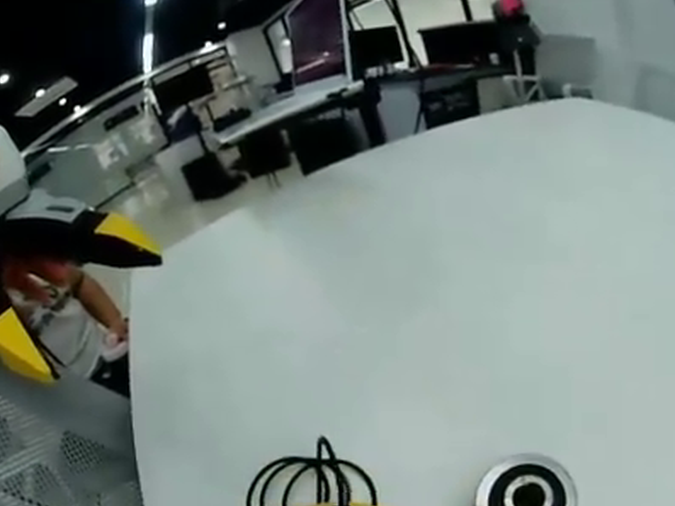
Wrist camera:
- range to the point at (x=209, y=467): 163 millimetres
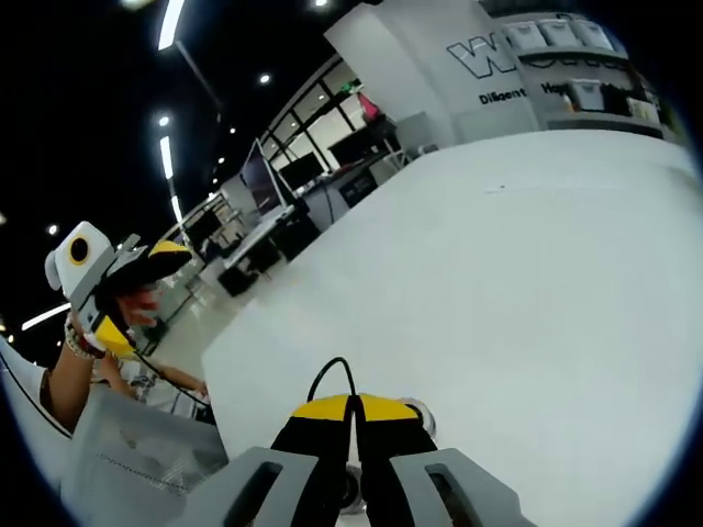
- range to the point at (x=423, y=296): 255 millimetres
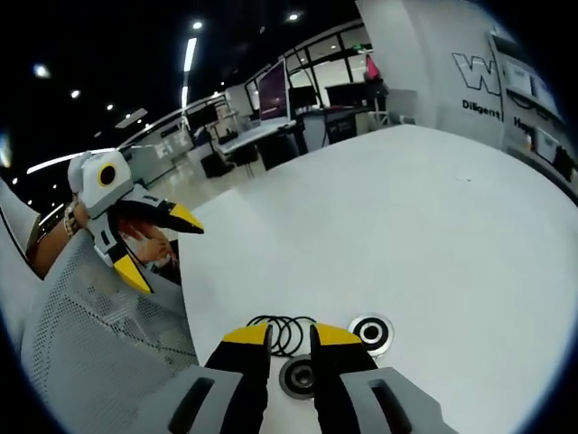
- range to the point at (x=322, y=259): 240 millimetres
